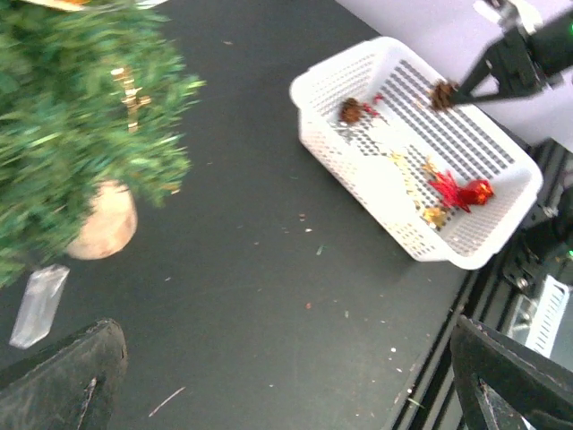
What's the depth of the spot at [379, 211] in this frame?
It's about 51.2 cm away.

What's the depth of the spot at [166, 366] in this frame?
It's about 38.9 cm away.

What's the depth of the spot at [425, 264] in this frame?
It's about 53.4 cm away.

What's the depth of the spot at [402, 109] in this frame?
It's about 63.2 cm away.

